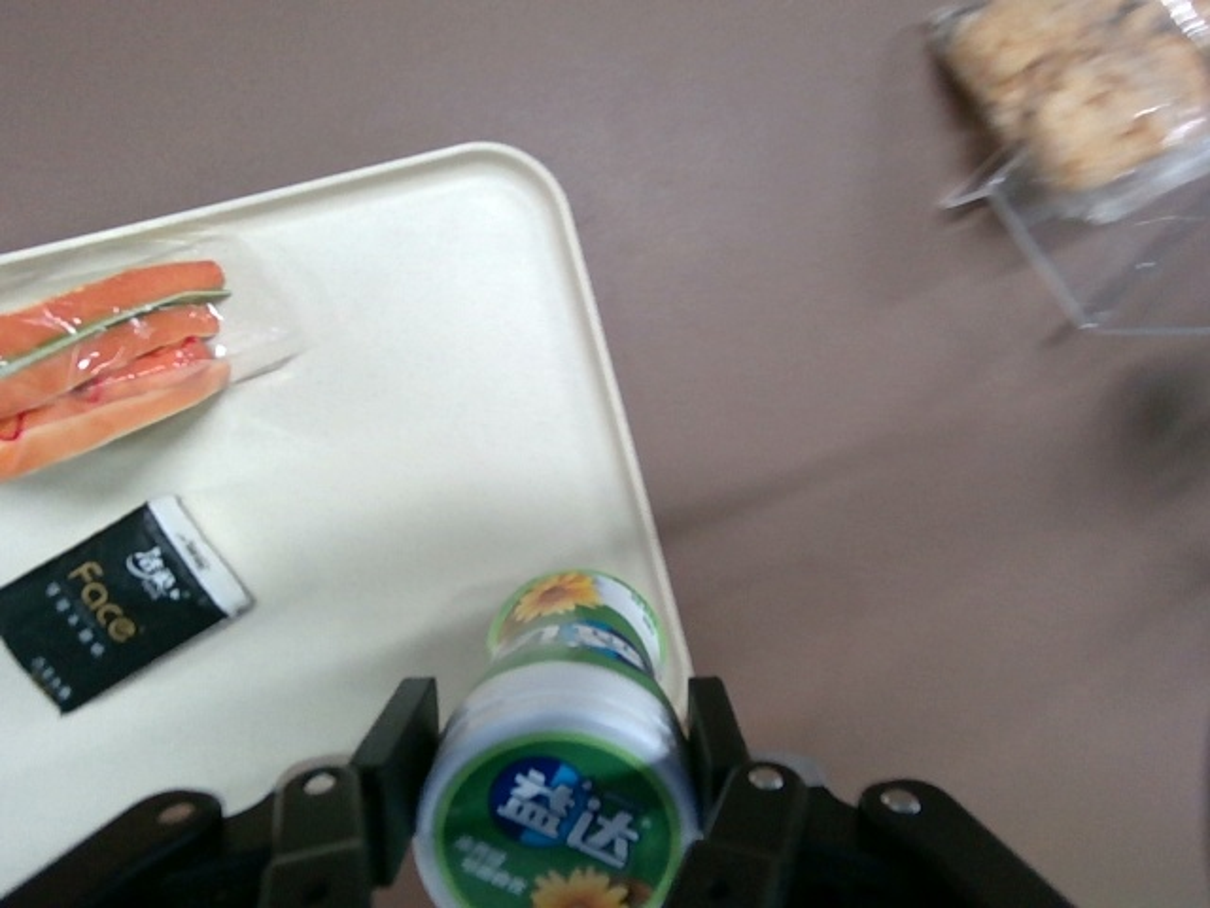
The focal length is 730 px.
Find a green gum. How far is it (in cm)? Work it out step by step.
Position in the image: (560, 759)
Edge pixels: (443, 739), (681, 739)
Apparent span = 681 - 443 = 238 px
Real span ≈ 4.4 cm
Distance = focal length × real span / apparent span = 730 × 4.4 / 238 = 13.5 cm
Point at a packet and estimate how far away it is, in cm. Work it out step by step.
Position in the image: (114, 602)
Edge pixels: (81, 543), (152, 662)
Apparent span = √((152 - 81)² + (662 - 543)²) = 139 px
Real span ≈ 5.1 cm
Distance = focal length × real span / apparent span = 730 × 5.1 / 139 = 26.8 cm
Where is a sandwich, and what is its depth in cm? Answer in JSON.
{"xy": [114, 369], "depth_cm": 23.6}
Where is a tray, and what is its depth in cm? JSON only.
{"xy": [435, 379], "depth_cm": 30.4}
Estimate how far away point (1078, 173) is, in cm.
27.5
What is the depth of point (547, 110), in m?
0.300
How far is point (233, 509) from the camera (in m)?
0.299
